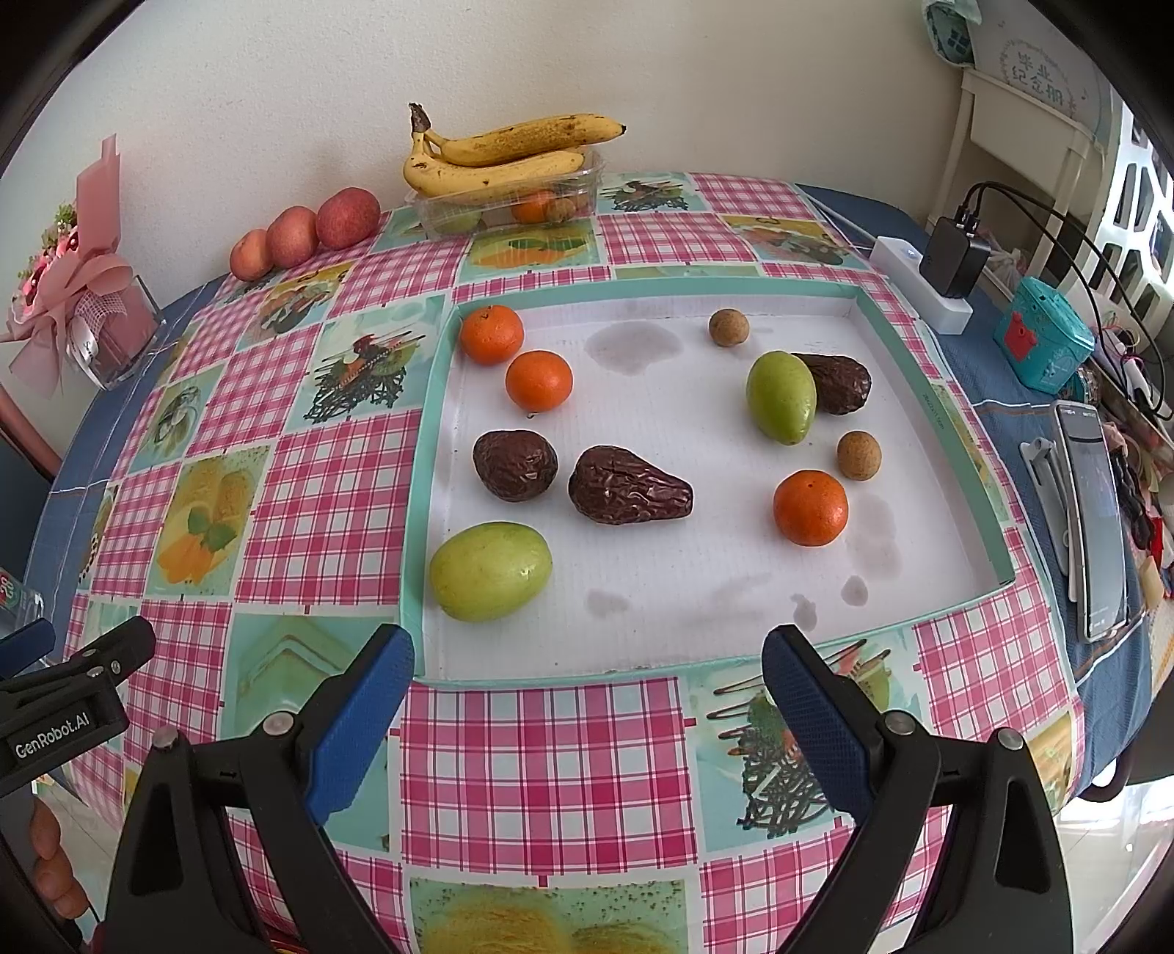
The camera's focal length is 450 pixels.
Answer false or true: the dark brown fruit at pixel <613, 488> is to the left of the small brown round fruit at pixel <858, 452>.
true
Nudge the small brown round fruit at pixel <858, 452> a little rightward in the picture: are the dark brown fruit at pixel <613, 488> and the small brown round fruit at pixel <858, 452> then closer together or further apart?
further apart
